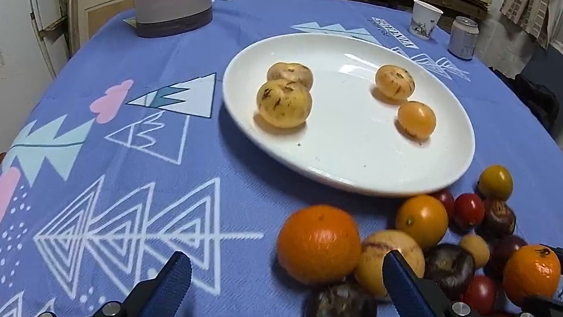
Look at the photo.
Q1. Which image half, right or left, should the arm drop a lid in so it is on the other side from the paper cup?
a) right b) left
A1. b

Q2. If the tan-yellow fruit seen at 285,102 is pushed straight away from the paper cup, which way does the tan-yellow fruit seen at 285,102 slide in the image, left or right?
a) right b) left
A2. b

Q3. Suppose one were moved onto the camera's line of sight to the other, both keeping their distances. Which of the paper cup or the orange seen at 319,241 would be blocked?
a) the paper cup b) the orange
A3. a

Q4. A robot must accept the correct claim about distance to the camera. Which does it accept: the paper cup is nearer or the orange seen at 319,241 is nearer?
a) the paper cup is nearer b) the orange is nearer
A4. b

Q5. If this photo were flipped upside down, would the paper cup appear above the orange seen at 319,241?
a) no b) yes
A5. a

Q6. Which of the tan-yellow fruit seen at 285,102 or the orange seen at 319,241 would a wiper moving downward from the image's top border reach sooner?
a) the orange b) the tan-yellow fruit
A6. b

